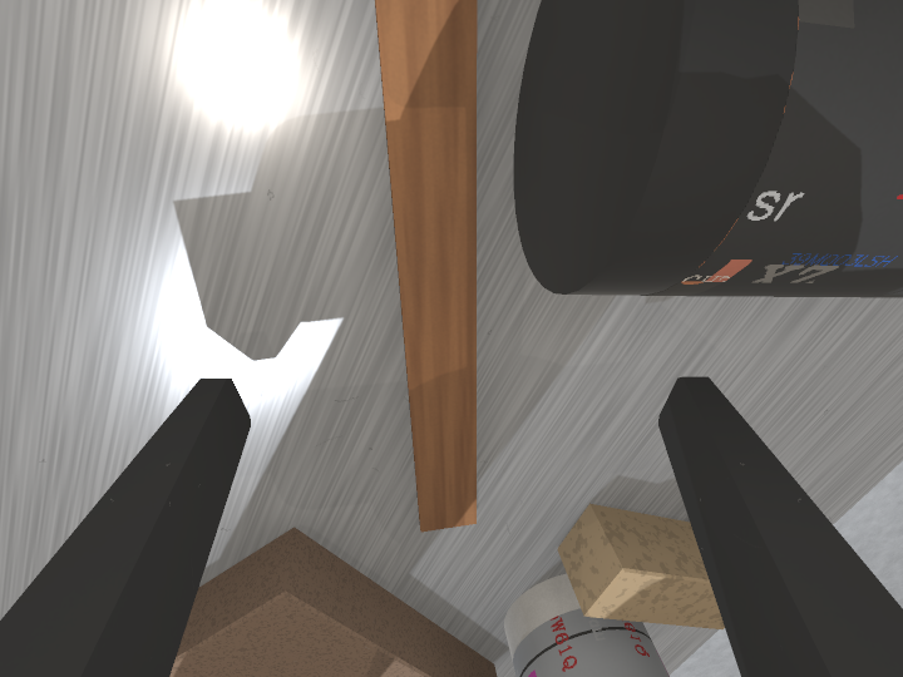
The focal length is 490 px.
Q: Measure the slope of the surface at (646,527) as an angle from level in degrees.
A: 90°
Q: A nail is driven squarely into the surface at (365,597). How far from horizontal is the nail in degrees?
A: 0°
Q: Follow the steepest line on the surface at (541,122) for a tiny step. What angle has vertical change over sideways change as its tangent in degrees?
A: 90°
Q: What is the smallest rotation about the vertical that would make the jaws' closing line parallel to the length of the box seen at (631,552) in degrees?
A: 23°
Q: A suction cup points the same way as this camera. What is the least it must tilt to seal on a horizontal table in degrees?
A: 31°
